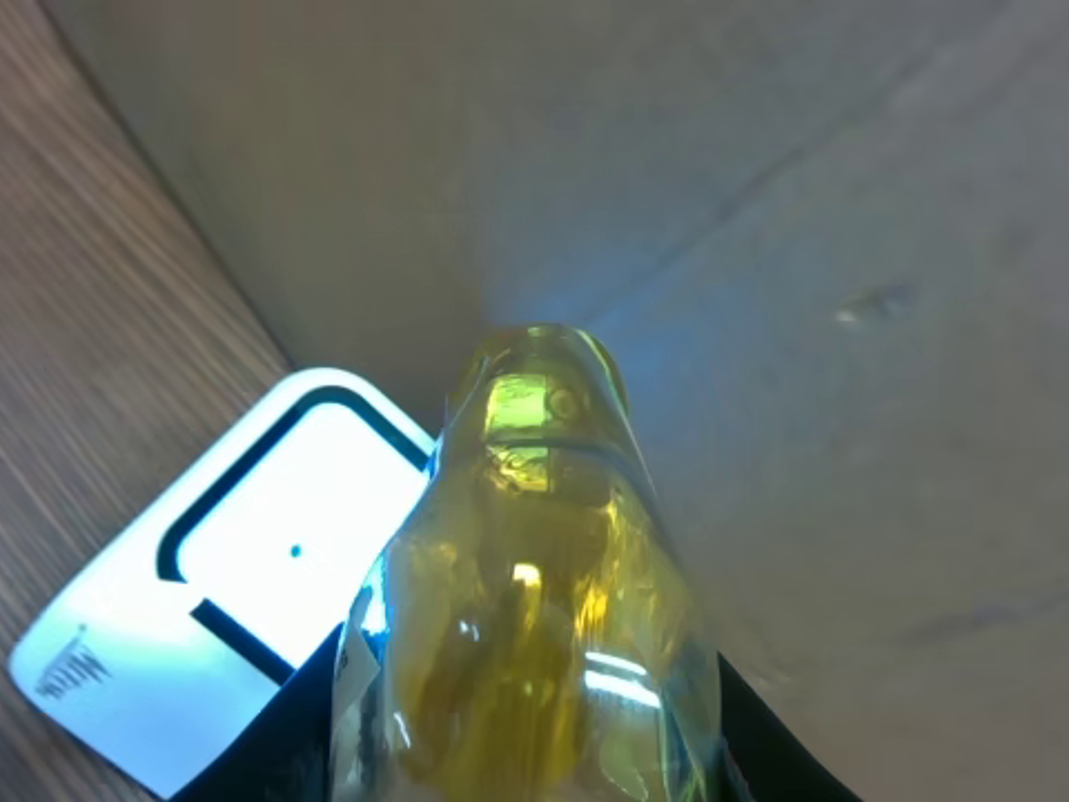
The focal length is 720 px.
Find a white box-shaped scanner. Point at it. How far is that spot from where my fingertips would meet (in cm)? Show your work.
Where the fingertips would meet: pixel (537, 663), depth ≈ 9.5 cm
White box-shaped scanner: pixel (246, 569), depth ≈ 21.2 cm
Ahead = object depth − fingertip depth = 21.2 − 9.5 = 11.7 cm
Right of the fingertips ≈ -8.6 cm
Down from the fingertips ≈ 1.6 cm
Total distance = √(ahead² + right² + down²) = √(11.7² + (-8.6)² + 1.6²) = 14.6 cm
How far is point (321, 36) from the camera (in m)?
0.28
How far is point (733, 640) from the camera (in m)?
0.27
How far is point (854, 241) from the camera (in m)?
0.20
